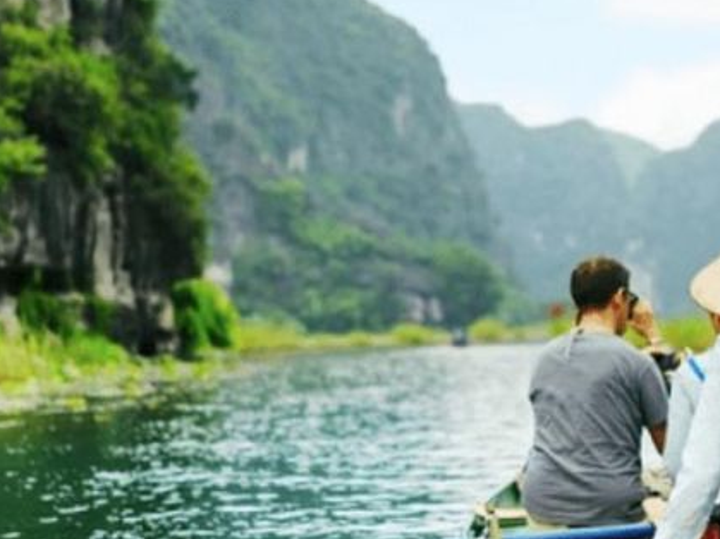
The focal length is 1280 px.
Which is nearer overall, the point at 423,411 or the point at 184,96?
the point at 423,411

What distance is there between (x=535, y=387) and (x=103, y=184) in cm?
3123

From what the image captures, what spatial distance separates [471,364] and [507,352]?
1645 cm

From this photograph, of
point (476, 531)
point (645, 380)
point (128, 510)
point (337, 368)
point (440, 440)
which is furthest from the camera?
point (337, 368)

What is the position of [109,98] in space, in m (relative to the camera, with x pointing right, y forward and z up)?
(-6.50, 33.28, 4.42)

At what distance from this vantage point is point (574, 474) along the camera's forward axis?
5.95 m

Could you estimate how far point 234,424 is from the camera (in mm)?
18654

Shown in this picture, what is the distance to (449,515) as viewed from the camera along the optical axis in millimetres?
10161

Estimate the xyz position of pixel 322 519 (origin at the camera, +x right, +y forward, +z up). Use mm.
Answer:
(-296, 9999, -1959)

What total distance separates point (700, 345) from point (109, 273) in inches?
645

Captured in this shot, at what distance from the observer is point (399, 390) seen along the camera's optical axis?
2897 cm

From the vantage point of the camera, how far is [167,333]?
1605 inches

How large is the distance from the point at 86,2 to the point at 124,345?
10464 millimetres

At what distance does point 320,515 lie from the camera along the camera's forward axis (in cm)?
1019

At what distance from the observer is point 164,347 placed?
135 feet

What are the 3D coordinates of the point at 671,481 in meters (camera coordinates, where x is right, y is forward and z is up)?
(1.55, 6.38, -1.06)

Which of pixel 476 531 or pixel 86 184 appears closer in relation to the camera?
pixel 476 531

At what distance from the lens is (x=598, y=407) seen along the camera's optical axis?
5816 millimetres

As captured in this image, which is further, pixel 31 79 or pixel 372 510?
pixel 31 79

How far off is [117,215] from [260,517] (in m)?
27.8

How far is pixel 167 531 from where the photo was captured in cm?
946

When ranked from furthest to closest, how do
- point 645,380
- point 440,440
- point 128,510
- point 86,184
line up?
point 86,184
point 440,440
point 128,510
point 645,380

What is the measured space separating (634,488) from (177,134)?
1467 inches
